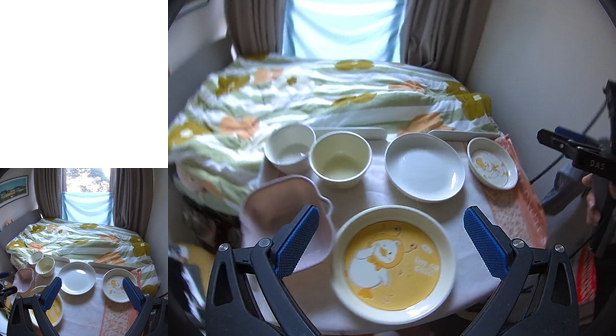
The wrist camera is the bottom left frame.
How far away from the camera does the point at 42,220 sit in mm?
1358

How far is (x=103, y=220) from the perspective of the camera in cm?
142.7

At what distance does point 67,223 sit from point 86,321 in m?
1.402

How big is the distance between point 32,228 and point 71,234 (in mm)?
739

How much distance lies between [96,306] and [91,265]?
21.0 cm

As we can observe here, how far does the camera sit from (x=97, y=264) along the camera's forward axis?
0.397 m

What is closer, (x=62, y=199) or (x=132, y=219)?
(x=132, y=219)

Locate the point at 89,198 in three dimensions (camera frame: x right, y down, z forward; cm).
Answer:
(8.4, -99.0, 123.0)

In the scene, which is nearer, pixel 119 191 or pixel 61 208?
pixel 119 191

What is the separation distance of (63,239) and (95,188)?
43.06 inches

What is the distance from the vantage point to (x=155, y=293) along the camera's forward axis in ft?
1.241

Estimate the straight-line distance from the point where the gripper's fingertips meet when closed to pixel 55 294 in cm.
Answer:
6.6

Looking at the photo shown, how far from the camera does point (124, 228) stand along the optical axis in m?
1.194

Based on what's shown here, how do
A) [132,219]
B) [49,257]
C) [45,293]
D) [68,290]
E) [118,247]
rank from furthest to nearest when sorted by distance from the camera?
[132,219]
[118,247]
[49,257]
[68,290]
[45,293]

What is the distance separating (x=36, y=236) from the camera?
1012 mm

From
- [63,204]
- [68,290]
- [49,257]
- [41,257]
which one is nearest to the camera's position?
[68,290]

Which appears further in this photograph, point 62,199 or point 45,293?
point 62,199

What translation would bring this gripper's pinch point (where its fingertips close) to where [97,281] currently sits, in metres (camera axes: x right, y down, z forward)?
(0.050, 0.098, 0.227)

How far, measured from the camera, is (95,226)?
1145 millimetres

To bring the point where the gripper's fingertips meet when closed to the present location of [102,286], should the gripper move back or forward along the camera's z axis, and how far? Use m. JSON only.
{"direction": "forward", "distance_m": 0.181}

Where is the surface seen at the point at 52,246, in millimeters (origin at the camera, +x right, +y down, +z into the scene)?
(-380, -69, 902)

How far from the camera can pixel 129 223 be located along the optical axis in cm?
108.8

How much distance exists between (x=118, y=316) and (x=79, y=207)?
1642mm

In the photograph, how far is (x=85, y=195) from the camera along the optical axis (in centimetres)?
120.7

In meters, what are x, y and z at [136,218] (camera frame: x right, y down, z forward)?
(0.827, -0.557, 1.006)

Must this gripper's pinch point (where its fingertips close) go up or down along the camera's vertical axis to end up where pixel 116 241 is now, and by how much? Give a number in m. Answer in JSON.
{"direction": "up", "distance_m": 0.179}

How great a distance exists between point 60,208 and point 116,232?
1.204 meters
